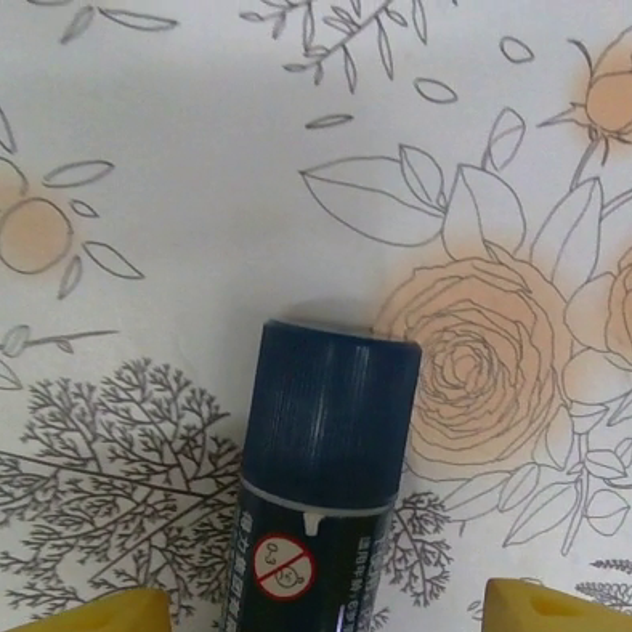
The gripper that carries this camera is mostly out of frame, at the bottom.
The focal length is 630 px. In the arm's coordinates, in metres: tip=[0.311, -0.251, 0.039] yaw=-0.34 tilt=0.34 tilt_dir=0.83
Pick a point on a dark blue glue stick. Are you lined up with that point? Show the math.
Dark blue glue stick: pixel (315, 530)
Where the gripper would land: (318, 602)
Error right in the image ≈ 0.000 m
Error up in the image ≈ 0.013 m
Image right, in the arm's axes = (cos(yaw), sin(yaw)) = (cos(-0.34), sin(-0.34)) = (0.943, -0.333)
Image up, in the arm's axes = (-sin(yaw), cos(yaw)) = (0.333, 0.943)
Move = error right * image right + error up * image up = 0.000 * (0.943, -0.333) + 0.013 * (0.333, 0.943) = (0.004, 0.012) m
New position = tip + move = (0.311, -0.251) + (0.004, 0.012) = (0.315, -0.239) m
Distance to move = sqrt(0.004^2 + 0.012^2) = 0.013 m
Lined up (within 0.02 m)? 0.013 < 0.02, so yes
